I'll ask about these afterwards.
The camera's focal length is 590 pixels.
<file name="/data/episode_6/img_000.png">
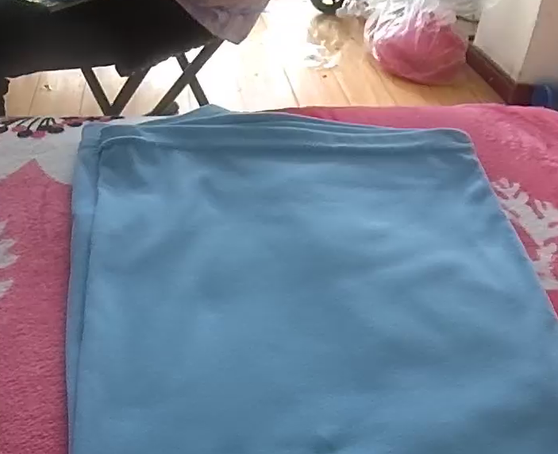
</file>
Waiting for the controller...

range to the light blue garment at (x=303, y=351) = 10.2 inches.
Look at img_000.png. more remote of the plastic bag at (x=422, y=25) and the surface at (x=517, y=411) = The plastic bag at (x=422, y=25).
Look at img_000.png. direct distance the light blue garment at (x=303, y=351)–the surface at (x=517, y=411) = 4.0 inches.
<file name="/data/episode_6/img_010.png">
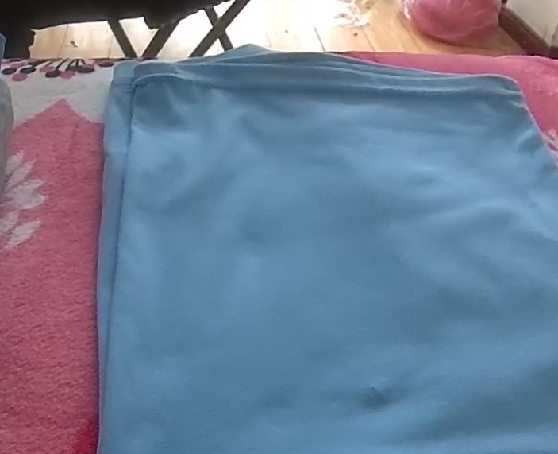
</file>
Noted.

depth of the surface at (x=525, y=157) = 12.2 inches.
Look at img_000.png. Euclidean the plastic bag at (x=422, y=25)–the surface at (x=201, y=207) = 54.2 inches.
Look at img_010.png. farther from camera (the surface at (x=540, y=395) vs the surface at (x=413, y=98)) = The surface at (x=413, y=98).
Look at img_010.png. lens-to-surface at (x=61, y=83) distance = 13.5 inches.
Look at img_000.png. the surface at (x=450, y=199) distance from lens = 13.4 inches.
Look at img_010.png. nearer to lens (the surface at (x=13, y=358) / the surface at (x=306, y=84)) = The surface at (x=13, y=358).
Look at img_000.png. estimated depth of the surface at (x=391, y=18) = 62.2 inches.
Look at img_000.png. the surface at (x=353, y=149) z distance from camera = 14.2 inches.
